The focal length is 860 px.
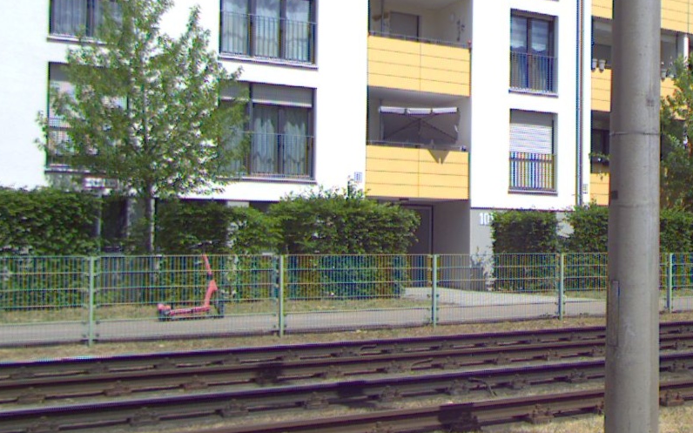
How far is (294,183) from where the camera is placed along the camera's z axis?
70.4ft

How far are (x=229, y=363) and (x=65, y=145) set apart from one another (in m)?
11.7

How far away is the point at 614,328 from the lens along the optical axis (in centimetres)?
538

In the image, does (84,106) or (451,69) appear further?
(451,69)

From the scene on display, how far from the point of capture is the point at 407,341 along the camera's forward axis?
39.8 feet

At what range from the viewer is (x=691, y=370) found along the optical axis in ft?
26.6

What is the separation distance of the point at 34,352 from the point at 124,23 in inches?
343

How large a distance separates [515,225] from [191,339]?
37.2ft

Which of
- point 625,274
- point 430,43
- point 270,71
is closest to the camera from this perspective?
point 625,274

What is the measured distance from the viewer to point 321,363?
977 centimetres

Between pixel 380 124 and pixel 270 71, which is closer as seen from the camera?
pixel 270 71

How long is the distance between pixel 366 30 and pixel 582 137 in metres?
7.30

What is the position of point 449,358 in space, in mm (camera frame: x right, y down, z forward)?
(1263, 1653, 10299)

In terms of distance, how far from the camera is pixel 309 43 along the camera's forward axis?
21.8m

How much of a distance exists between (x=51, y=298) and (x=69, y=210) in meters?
1.57

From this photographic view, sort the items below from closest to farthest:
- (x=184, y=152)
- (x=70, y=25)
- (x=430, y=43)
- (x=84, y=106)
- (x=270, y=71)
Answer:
(x=84, y=106) → (x=184, y=152) → (x=70, y=25) → (x=270, y=71) → (x=430, y=43)

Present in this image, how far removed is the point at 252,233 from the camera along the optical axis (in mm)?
17961

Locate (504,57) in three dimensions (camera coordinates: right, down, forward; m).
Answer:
(4.47, -4.30, 23.74)

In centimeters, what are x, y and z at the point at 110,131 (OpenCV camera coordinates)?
(-468, -165, 1835)

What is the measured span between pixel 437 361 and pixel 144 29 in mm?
9820

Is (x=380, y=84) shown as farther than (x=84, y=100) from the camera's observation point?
Yes

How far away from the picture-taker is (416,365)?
9912 millimetres

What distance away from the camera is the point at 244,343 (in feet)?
36.3
